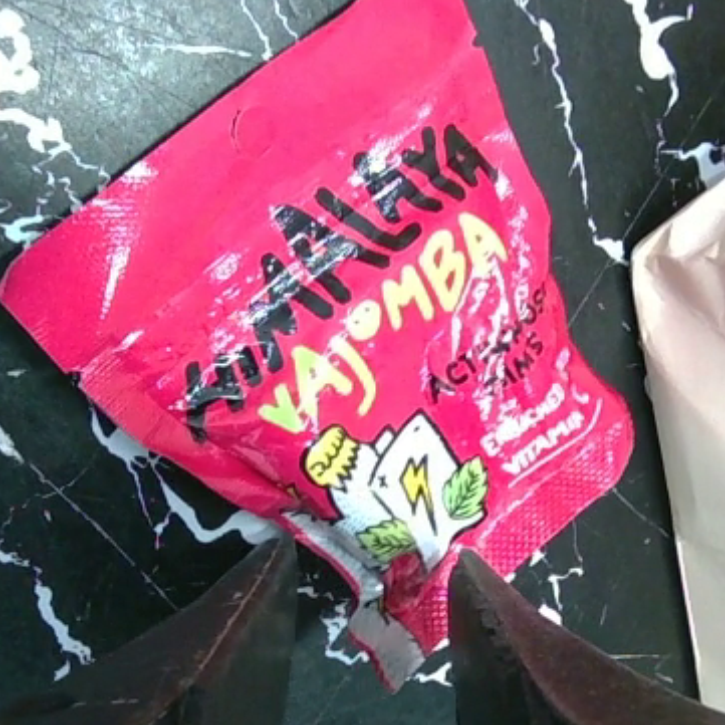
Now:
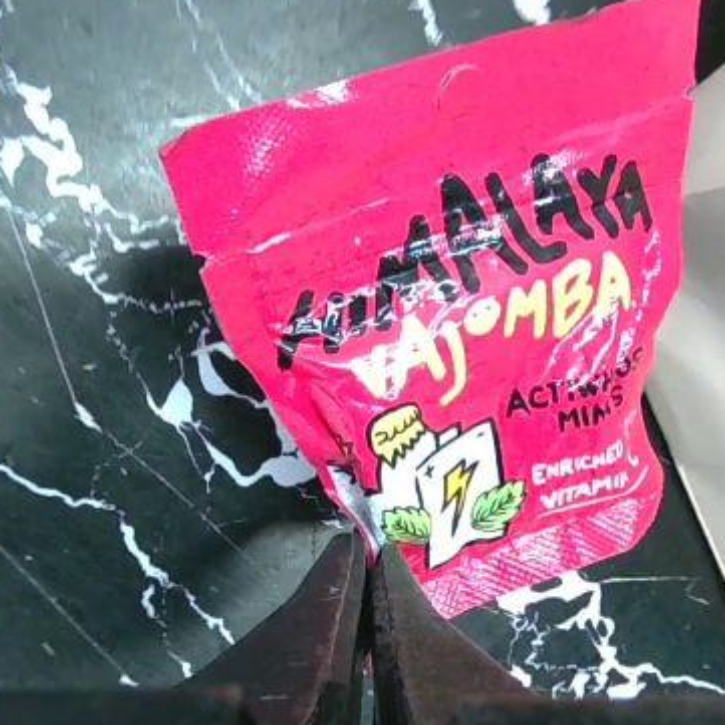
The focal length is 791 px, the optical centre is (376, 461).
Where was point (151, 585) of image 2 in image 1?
[67, 662]
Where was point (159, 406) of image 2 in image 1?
[107, 434]
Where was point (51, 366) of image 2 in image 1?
out of view
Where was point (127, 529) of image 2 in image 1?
[43, 591]
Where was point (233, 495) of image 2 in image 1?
[190, 552]
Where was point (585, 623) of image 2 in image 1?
hidden
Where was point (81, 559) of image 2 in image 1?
out of view
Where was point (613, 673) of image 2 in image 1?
out of view
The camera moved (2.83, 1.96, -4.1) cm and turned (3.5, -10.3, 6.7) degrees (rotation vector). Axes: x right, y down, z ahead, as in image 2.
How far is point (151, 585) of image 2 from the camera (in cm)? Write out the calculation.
Same point in image 1: (67, 662)
Lens distortion: small
Without the rotation = (67, 662) rotated by (-3.5, 10.3, -6.7) degrees = (244, 729)
Disparity in y = 729 − 585 = 144 px
Pixels from centre = 729 − 461 = 268 px
Depth = (focal length × move down − pixels from centre × move ahead) / disparity = (791 × 1.96 − 268 × (-4.1)) / 144 = (1550.36 − (-1098.8)) / 144 = 2649.16 / 144 = 18.4 cm
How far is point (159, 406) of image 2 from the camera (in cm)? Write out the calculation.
Same point in image 1: (107, 434)
Lens distortion: small
Without the rotation = (107, 434) rotated by (-3.5, 10.3, -6.7) degrees = (259, 505)
Disparity in x = 259 − 159 = 100 px
Pixels from centre = 259 − 376 = -117 px
Depth = (focal length × move right − pixels from centre × move ahead) / disparity = (791 × 2.83 − (-117) × (-4.1)) / 100 = (2238.53 − 479.7) / 100 = 1758.83 / 100 = 17.6 cm
